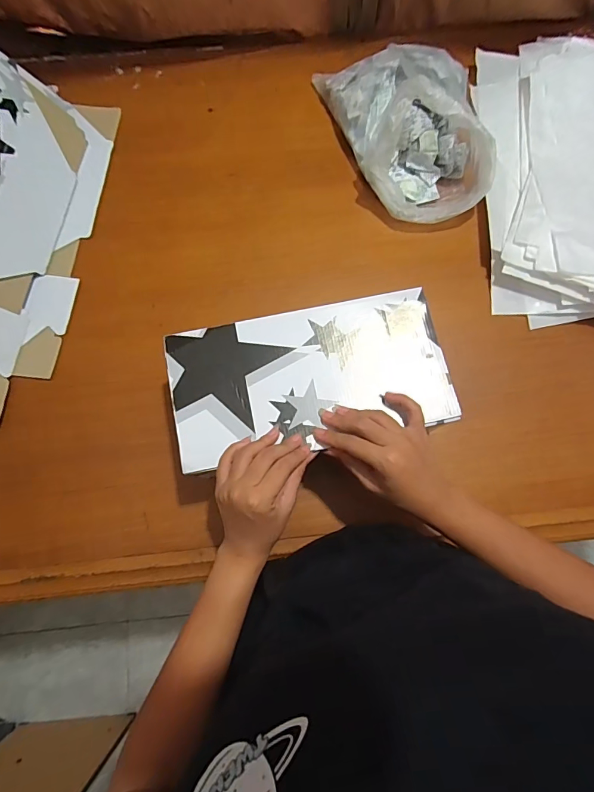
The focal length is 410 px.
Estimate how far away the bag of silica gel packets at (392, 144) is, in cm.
54.7
